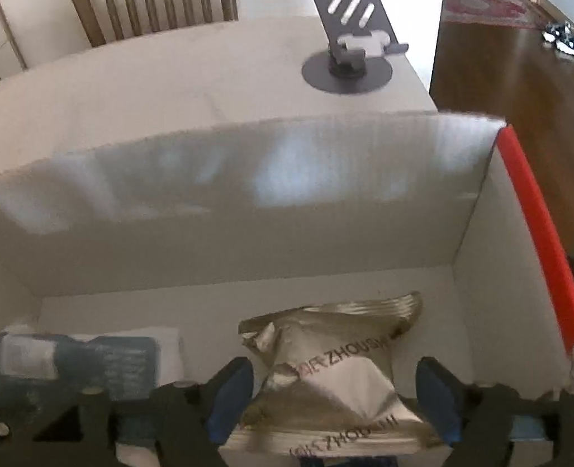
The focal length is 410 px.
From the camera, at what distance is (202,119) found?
1.123ft

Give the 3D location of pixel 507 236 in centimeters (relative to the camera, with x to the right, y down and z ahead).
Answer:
(8.5, 0.0, 14.6)

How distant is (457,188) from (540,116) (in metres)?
1.656

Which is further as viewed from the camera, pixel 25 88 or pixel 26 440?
pixel 25 88

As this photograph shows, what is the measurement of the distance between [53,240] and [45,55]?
1243mm

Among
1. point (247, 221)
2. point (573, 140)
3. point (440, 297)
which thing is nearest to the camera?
point (247, 221)

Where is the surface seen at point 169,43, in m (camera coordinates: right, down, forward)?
(-0.141, -0.222, 0.440)

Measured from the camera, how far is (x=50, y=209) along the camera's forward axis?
18.3 cm

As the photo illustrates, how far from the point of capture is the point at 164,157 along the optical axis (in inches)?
6.52

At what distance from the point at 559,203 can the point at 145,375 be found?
1.417m

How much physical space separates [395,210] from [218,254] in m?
0.094

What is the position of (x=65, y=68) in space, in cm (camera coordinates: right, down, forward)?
(-29.2, -21.7, 45.6)

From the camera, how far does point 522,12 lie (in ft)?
6.599

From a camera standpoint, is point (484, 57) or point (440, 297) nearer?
point (440, 297)

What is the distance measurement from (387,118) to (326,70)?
0.240m

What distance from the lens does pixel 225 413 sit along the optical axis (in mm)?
98

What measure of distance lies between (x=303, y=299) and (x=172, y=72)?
0.960 feet

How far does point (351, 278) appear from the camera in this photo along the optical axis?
23.3 centimetres

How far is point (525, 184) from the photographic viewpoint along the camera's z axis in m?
0.133

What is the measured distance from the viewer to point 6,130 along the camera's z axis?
1.300ft

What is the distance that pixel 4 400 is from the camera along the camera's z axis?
0.506 ft

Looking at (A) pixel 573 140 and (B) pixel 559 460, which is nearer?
(B) pixel 559 460

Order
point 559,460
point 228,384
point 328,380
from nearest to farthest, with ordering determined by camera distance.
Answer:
point 559,460
point 228,384
point 328,380
